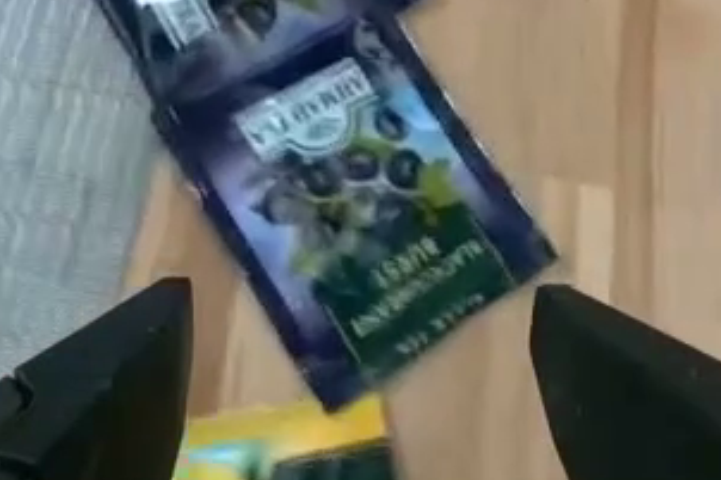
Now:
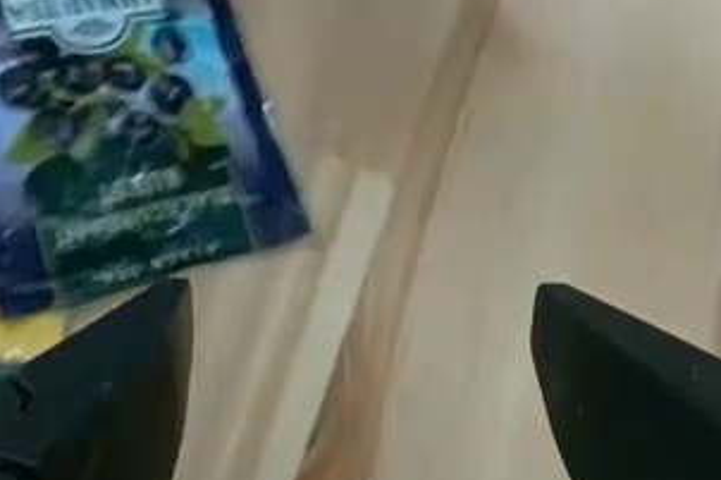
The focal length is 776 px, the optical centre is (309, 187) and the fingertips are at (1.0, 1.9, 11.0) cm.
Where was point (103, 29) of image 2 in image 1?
[332, 126]
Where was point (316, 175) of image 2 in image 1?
[544, 202]
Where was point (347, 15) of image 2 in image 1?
[527, 38]
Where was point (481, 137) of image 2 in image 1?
[678, 118]
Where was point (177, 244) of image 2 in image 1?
[450, 302]
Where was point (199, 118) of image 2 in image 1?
[434, 183]
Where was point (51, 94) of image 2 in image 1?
[309, 201]
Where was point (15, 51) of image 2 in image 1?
[267, 171]
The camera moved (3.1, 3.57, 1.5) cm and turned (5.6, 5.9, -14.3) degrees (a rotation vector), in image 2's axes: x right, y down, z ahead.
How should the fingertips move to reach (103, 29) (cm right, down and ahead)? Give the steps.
Same point in image 1: (332, 126)
Lens distortion: small
With the camera's turn undone = (332, 126) rotated by (-5.6, -5.9, 14.3) degrees = (258, 199)
Parallax in y = 199 - 29 = 170 px
Pixels from centre = 199 - 187 = 12 px
Depth = (focal length * move down - pixels from centre * move ahead) / parallax = (776 * 3.57 - 12 * 1.5) / 170 = (2770.32 - 18) / 170 = 2752.32 / 170 = 16.2 cm
Right of the camera = (x - centre x) * depth / focal length = (103 - 309) * 16.2 / 776 = -4.3 cm
Down from the camera = (y - centre y) * depth / focal length = (29 - 187) * 16.2 / 776 = -3.3 cm
From the fingertips = (right, down, depth) - fingertips = (-4.3, -3.3, 16.2) - (1.0, 1.9, 11.0) = (-5.3, -5.2, 5.2) cm
Between the fingers? no
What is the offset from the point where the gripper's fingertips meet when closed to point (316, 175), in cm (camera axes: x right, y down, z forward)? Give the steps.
Same point in image 1: (544, 202)
Lens distortion: small
With the camera's turn undone = (544, 202) rotated by (-5.6, -5.9, 14.3) degrees = (442, 323)
Parallax in y = 323 - 175 = 148 px
Pixels from centre = 323 - 187 = 136 px
Depth = (focal length * move down - pixels from centre * move ahead) / parallax = (776 * 3.57 - 136 * 1.5) / 148 = (2770.32 - 204) / 148 = 2566.32 / 148 = 17.3 cm
Right of the camera = (x - centre x) * depth / focal length = (316 - 309) * 17.3 / 776 = 0.2 cm
Down from the camera = (y - centre y) * depth / focal length = (175 - 187) * 17.3 / 776 = -0.3 cm
From the fingertips = (right, down, depth) - fingertips = (0.2, -0.3, 17.3) - (1.0, 1.9, 11.0) = (-0.8, -2.2, 6.3) cm
Between the fingers? no
